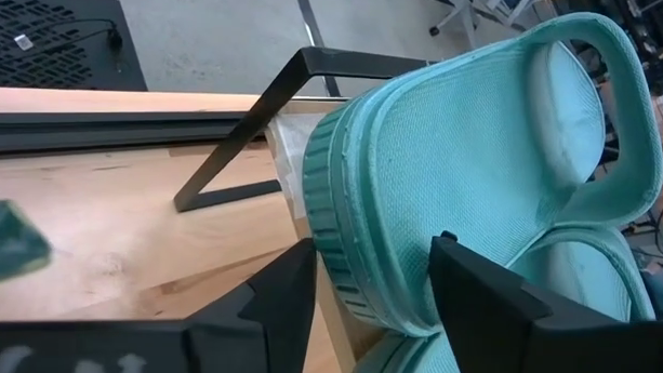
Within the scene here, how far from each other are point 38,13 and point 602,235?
2.193 feet

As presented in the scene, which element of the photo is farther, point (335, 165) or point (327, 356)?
point (327, 356)

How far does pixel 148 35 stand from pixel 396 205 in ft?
4.491

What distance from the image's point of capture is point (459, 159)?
0.137 meters

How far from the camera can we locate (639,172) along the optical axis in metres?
0.157

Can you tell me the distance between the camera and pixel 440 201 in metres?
0.127

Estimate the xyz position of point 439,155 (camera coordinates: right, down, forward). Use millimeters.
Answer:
(41, -12, 130)

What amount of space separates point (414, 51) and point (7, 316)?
7.758 ft

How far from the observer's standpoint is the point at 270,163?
310mm

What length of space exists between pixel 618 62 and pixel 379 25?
214.3 cm

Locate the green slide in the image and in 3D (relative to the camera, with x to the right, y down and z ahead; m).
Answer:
(464, 177), at (0.053, -0.003, 0.138)

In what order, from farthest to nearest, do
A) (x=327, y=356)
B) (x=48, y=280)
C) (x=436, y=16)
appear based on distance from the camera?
(x=436, y=16) → (x=327, y=356) → (x=48, y=280)

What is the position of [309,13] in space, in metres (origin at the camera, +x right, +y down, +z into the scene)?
(-0.107, -0.855, 1.737)

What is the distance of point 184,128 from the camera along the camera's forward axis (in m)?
0.257

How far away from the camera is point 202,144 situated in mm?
276

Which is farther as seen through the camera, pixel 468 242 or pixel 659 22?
pixel 659 22

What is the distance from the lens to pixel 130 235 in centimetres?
22.9

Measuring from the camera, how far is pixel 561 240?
16.9 centimetres
